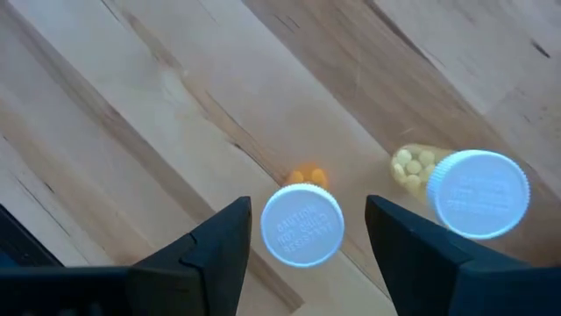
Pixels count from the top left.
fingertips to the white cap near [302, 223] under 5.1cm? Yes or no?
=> Yes
